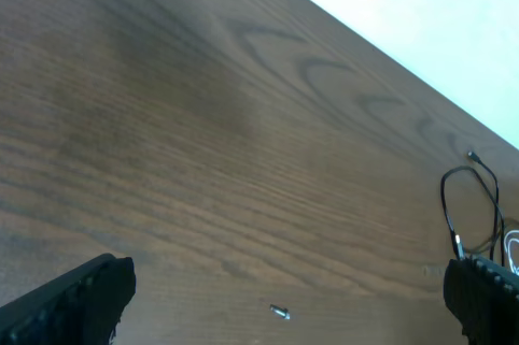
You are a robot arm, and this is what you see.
1. Tell me the sideways distance I'd have to cover to line up with the wooden side board at (190, 133).
9.3 cm left
2. How far is it, along the gripper's heading, from the fingertips to the wooden side board at (190, 133)?
22.3 cm
